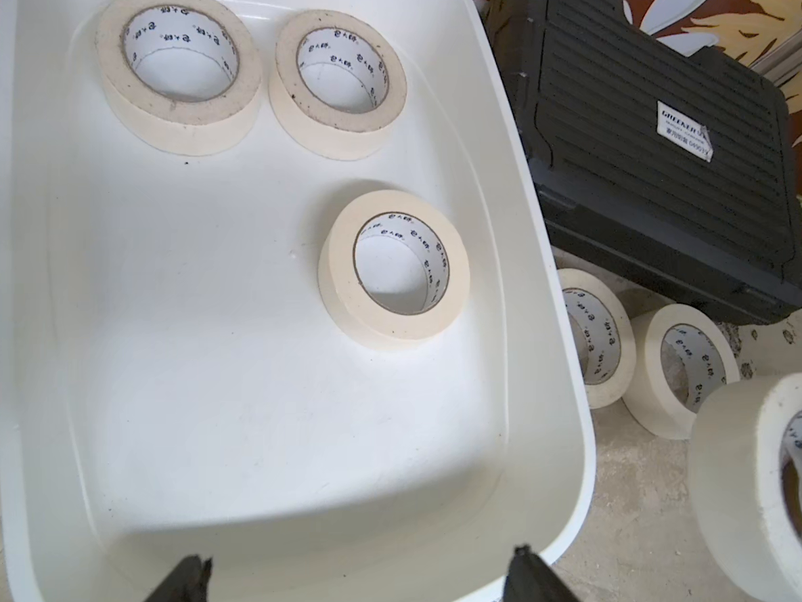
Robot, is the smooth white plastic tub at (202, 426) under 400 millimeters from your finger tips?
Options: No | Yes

Yes

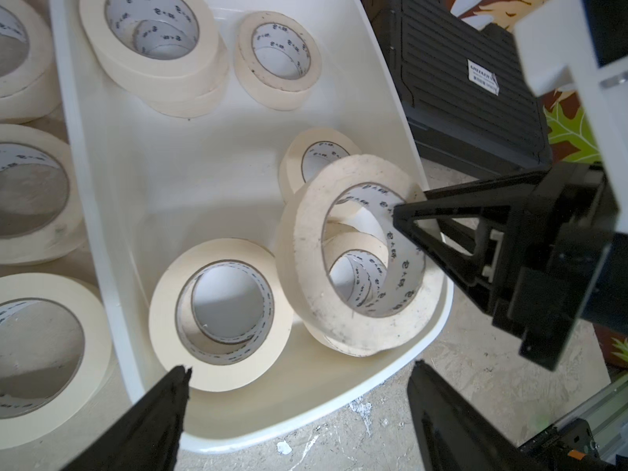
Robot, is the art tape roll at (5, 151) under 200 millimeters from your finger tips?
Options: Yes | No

No

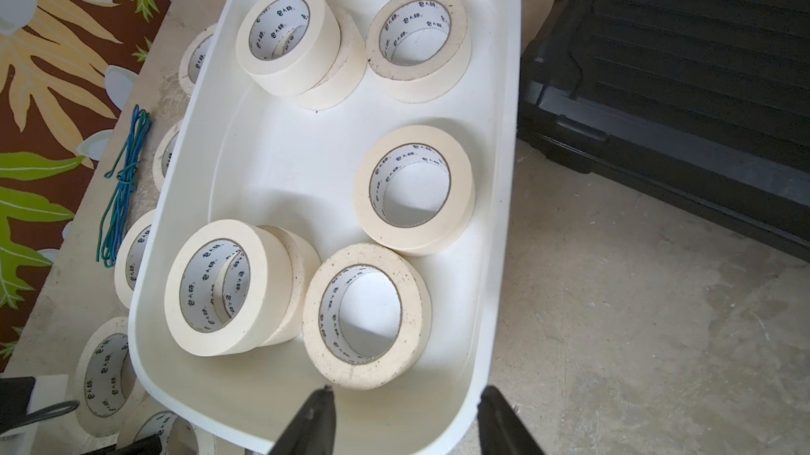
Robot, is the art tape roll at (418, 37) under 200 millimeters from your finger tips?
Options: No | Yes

No

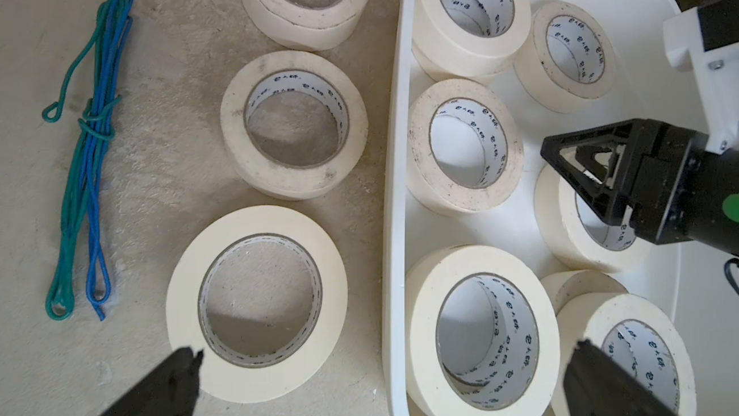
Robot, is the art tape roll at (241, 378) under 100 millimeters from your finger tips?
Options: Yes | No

No

